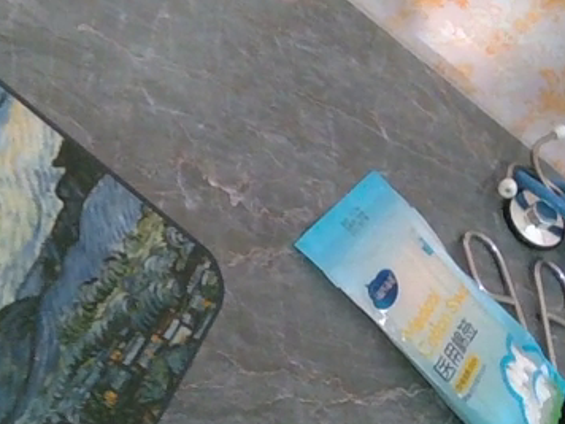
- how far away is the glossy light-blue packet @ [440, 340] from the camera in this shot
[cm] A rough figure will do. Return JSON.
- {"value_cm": 32}
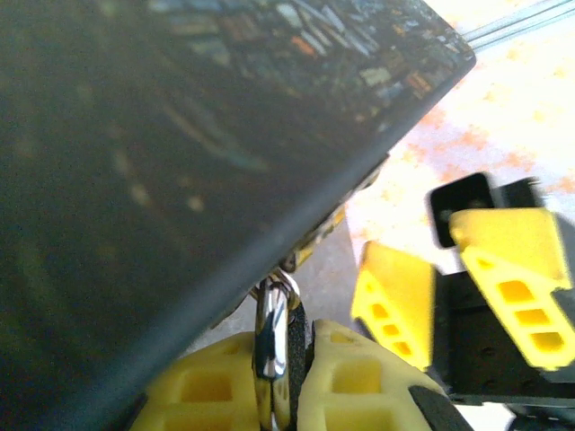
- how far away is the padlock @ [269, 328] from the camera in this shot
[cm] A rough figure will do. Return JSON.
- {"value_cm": 7}
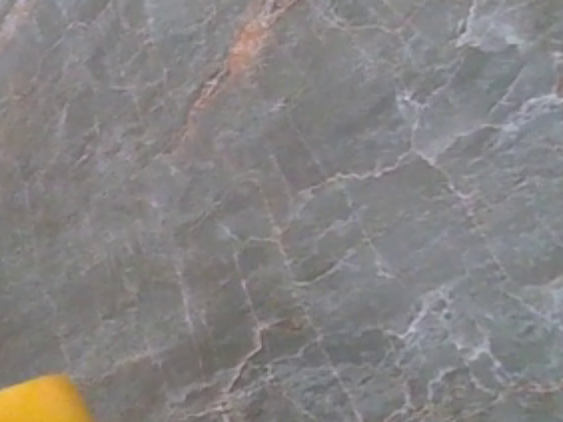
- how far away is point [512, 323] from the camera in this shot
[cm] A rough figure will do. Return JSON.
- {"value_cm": 15}
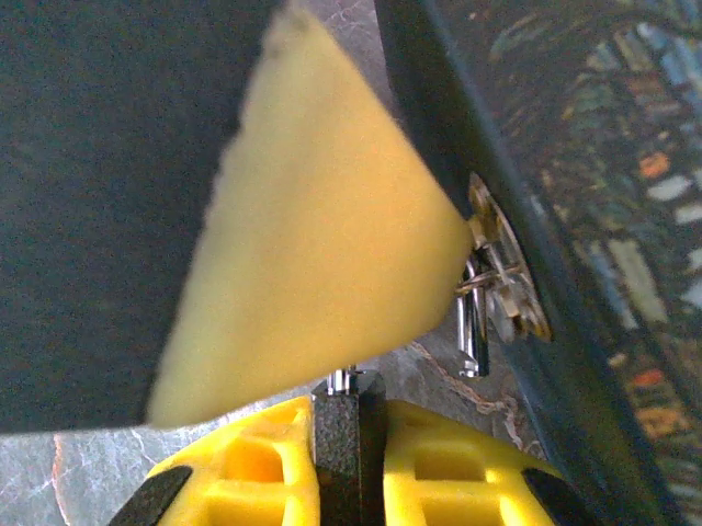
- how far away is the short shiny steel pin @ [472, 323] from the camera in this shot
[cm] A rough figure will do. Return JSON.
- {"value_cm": 7}
